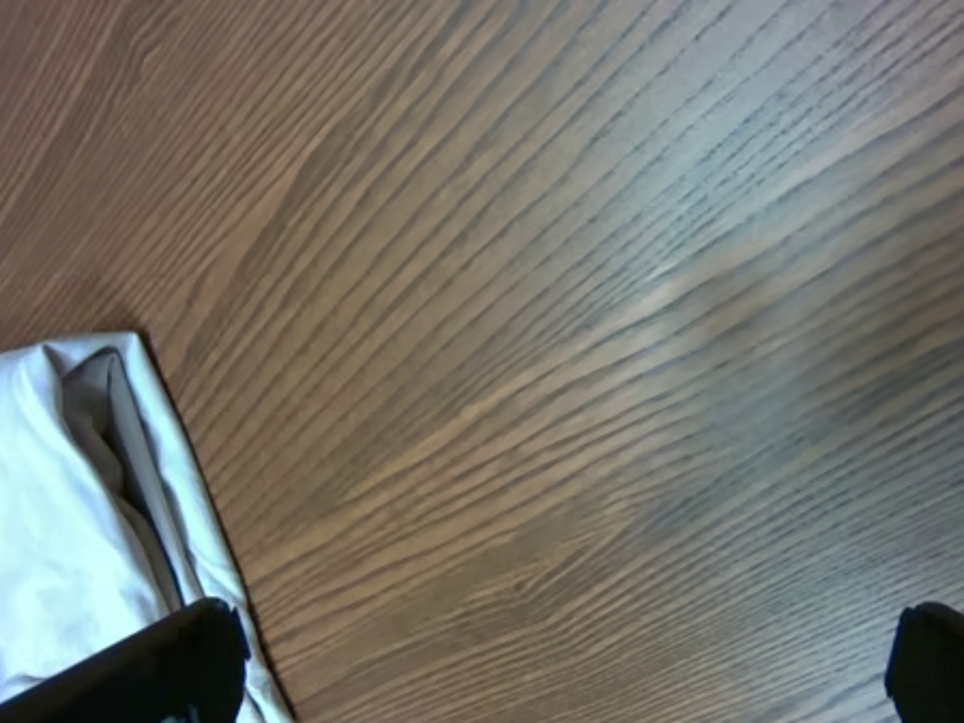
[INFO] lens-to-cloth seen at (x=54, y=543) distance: 349 mm.
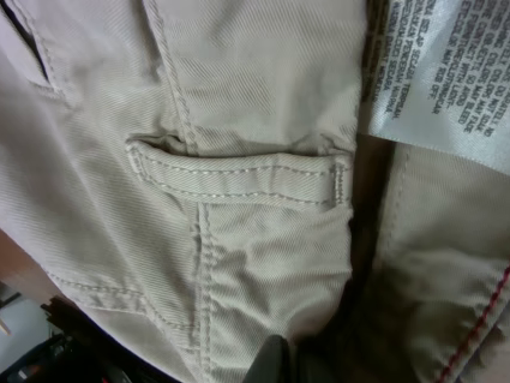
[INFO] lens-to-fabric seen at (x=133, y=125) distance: 125 mm.
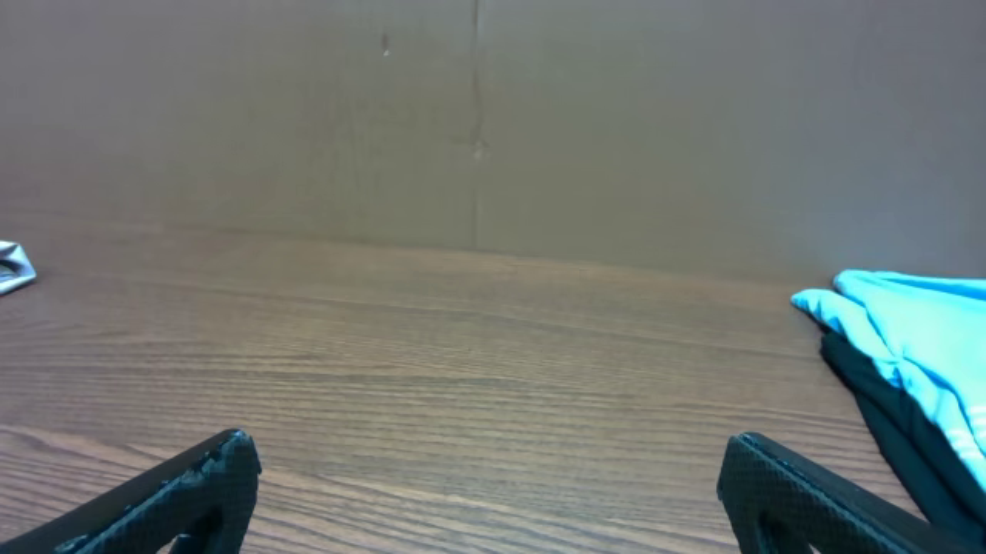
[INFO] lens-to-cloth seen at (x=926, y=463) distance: 335 mm.
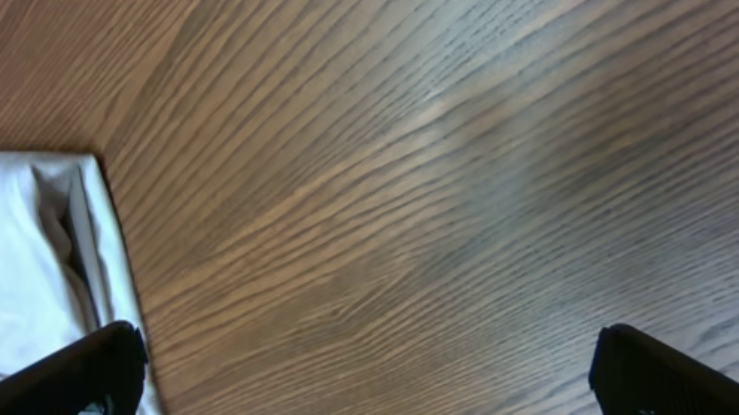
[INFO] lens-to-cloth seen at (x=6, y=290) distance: 342 mm.
